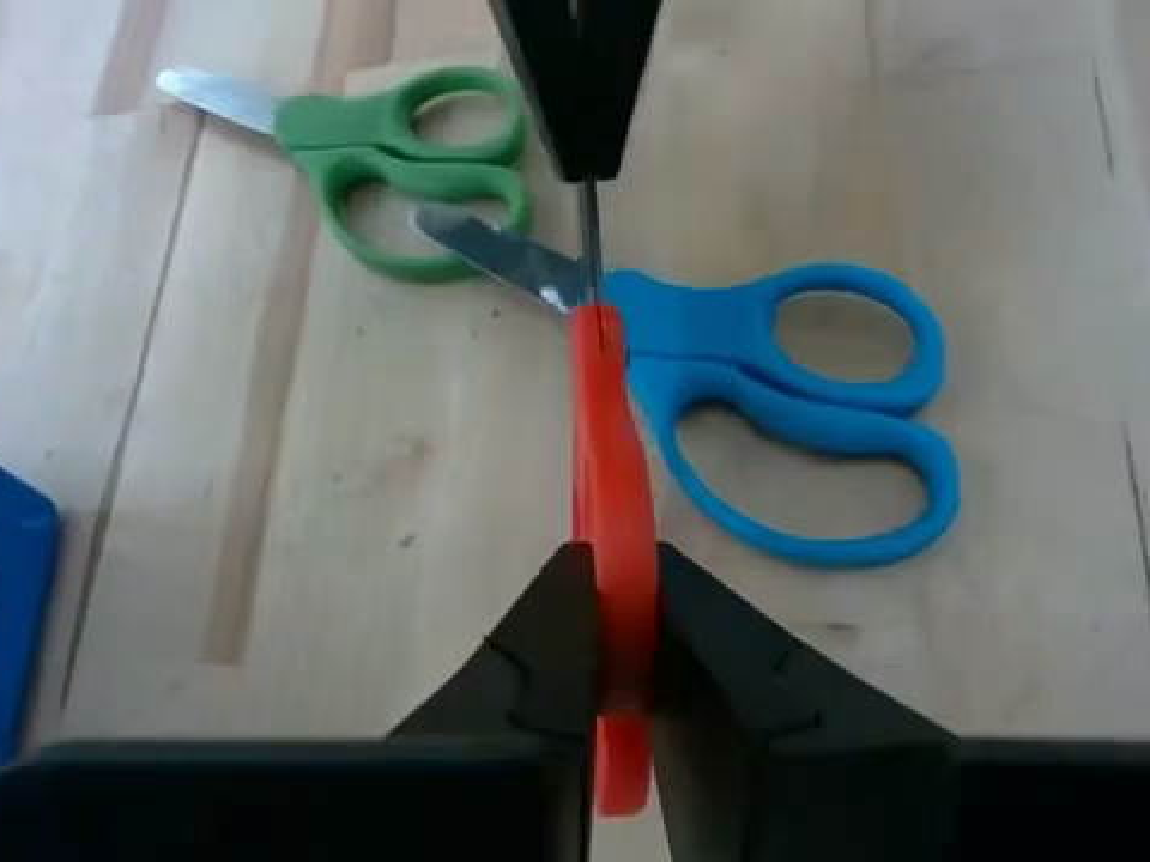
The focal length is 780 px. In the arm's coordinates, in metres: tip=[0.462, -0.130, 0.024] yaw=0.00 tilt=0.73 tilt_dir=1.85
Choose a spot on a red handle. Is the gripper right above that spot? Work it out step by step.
Red handle: at (604, 575)
Where the gripper would land: (617, 573)
Gap right in the picture ≈ 0.002 m
Gap up in the picture ≈ -0.004 m
Picture right, in the arm's axes = (cos(yaw), sin(yaw)) = (cos(0.00), sin(0.00)) = (1.000, 0.000)
Picture up, in the arm's axes = (-sin(yaw), cos(yaw)) = (0.000, 1.000)
Move = gap right * picture right + gap up * picture up = 0.002 * (1.000, 0.000) + (-0.004) * (0.000, 1.000) = (0.002, -0.004) m
New position = tip + move = (0.462, -0.130) + (0.002, -0.004) = (0.464, -0.134) m
Length of the move = sqrt(0.002^2 + (-0.004)^2) = 0.004 m
Lined up (within 0.02 m)? 0.004 < 0.02, so yes
